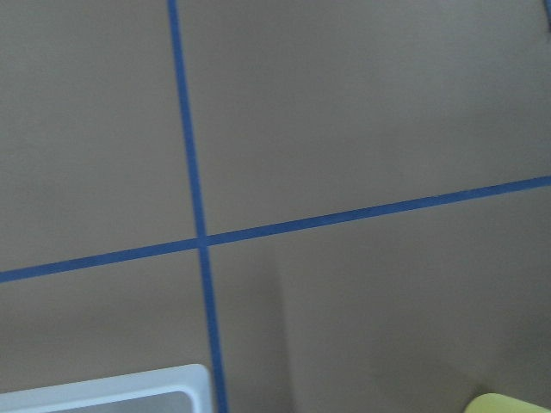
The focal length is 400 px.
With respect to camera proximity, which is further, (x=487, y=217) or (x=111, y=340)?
(x=487, y=217)

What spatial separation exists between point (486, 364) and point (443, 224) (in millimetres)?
137

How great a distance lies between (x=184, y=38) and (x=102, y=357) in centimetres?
32.3

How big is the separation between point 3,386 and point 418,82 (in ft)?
1.623

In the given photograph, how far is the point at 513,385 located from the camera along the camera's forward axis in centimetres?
37.3

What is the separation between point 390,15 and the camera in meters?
0.422

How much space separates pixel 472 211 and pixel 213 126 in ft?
0.885

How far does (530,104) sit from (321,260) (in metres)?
0.271

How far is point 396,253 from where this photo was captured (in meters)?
0.388

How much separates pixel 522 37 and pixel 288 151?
0.913 ft

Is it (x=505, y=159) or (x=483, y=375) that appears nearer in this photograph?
(x=483, y=375)

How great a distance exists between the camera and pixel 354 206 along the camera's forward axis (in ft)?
1.290

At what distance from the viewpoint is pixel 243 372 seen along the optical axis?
369 millimetres

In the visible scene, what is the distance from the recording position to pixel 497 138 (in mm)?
406

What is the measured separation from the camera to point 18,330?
1.210ft

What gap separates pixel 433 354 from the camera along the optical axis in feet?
1.231

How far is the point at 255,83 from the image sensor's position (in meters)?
0.408

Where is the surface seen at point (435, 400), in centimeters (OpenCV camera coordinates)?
(14.7, 17.7, 36.9)

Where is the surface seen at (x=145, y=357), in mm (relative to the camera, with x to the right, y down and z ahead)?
(-120, 137, 369)

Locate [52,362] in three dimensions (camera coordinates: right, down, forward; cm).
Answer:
(-20.4, 14.1, 36.6)

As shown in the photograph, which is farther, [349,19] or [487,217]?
[349,19]
